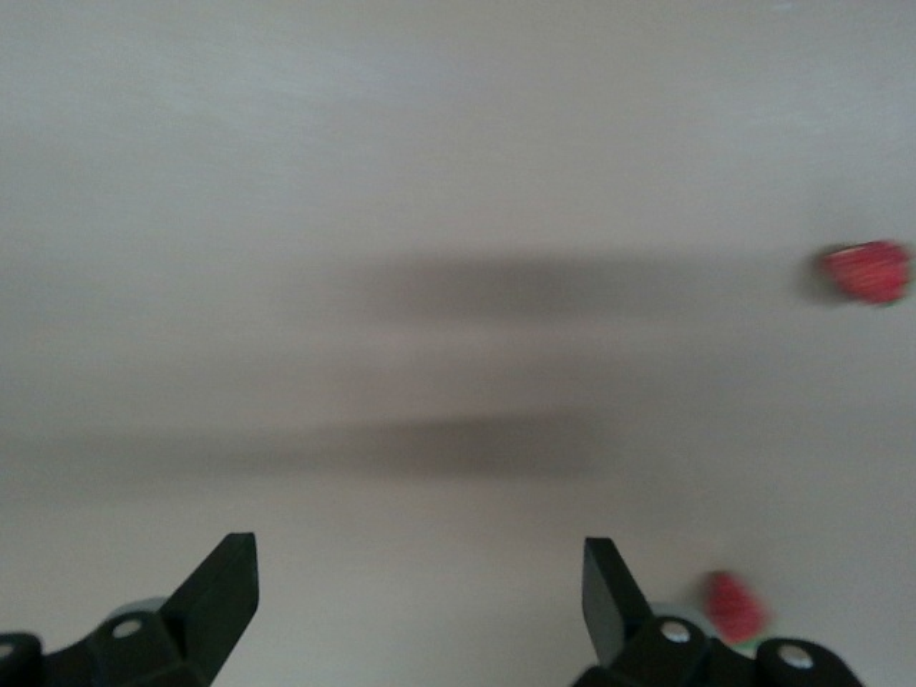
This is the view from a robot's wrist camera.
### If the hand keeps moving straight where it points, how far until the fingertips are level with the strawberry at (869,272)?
0.100 meters

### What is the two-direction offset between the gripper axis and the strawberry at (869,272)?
0.202 meters right and 0.083 meters up

